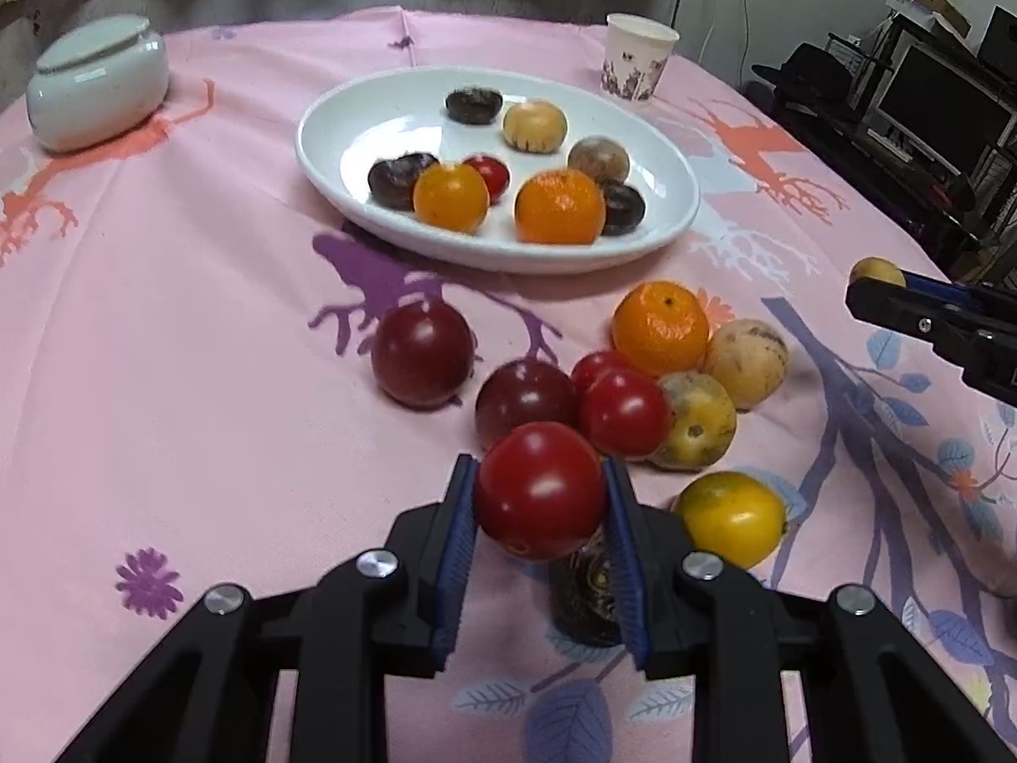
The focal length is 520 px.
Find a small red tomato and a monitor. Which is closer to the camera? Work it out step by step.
Small red tomato: at (539, 498), depth ≈ 9.9 cm
Monitor: at (930, 101), depth ≈ 109.0 cm
Compare the depths: 9.9 < 109.0
Closer: small red tomato
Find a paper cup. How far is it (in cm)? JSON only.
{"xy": [642, 44], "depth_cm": 41.1}
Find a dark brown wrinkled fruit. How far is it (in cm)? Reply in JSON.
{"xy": [464, 105], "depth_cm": 35.0}
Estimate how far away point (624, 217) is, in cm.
28.0
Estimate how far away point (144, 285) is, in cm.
19.7
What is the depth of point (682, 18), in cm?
108.9
